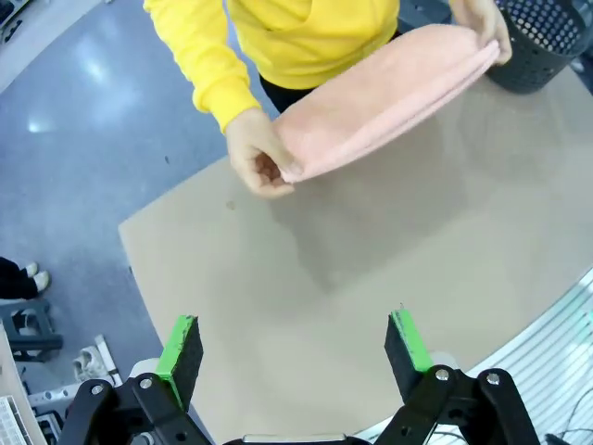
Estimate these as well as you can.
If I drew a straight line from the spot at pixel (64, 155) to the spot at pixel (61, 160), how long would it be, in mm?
Somewhere around 42mm.

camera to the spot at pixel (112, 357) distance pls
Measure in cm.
It's about 155.4cm away.

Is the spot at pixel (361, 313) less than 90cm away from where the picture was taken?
yes

